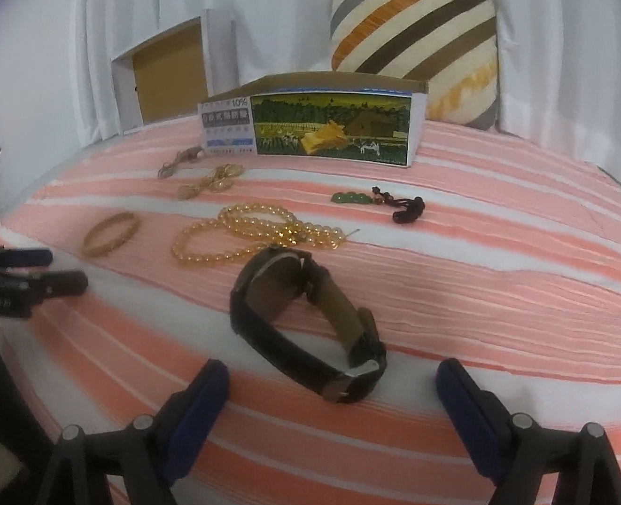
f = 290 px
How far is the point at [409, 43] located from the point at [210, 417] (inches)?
26.6 inches.
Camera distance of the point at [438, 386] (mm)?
98 millimetres.
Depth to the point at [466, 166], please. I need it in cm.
31.5 centimetres.
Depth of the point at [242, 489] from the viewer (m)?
0.073 metres.
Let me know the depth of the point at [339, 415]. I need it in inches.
3.8 inches.
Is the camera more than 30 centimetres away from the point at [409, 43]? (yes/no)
Yes.
